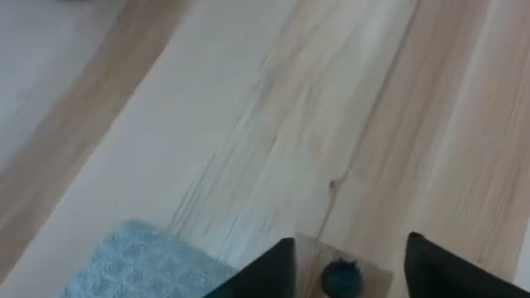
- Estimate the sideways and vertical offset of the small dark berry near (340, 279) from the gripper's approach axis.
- left: 0.1 cm, then down: 2.1 cm
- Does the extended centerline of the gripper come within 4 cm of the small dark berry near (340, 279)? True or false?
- true
